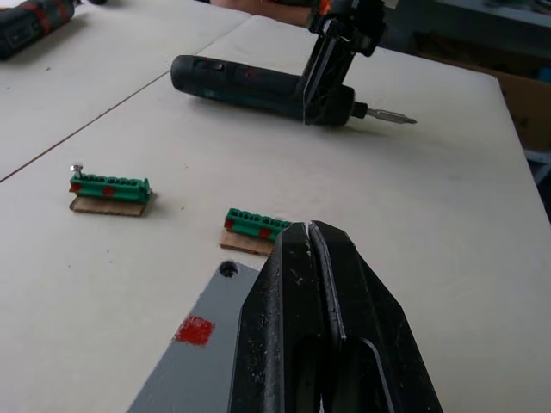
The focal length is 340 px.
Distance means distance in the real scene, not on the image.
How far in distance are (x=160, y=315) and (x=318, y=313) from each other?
141 millimetres

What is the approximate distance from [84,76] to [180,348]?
34.1cm

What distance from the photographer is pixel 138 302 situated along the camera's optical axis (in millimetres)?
181

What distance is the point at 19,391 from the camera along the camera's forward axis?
0.144 metres

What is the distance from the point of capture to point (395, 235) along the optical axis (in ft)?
0.791

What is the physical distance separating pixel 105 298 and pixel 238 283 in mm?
90

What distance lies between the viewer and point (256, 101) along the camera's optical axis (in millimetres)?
323

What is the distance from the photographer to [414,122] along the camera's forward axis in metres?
0.354

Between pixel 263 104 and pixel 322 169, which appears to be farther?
pixel 263 104

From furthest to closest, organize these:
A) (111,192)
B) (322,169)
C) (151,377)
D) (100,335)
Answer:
(322,169) > (111,192) > (100,335) > (151,377)

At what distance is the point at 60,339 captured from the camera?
161 millimetres

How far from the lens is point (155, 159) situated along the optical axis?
26.8 centimetres

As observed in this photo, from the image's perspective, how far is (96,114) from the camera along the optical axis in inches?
11.88

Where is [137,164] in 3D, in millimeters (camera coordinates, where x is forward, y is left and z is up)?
(261, 108, 32)

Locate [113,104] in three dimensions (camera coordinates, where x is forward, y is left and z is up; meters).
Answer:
(0.317, 0.154, 0.096)

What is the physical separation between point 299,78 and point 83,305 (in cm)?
25.3

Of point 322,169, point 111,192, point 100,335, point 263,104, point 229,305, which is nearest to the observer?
point 229,305

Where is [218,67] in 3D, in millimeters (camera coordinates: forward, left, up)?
(314, 54, 129)

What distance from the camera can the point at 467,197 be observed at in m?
0.285

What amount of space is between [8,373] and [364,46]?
0.315m

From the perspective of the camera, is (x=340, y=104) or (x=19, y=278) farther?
(x=340, y=104)

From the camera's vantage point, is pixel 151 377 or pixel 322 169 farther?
pixel 322 169
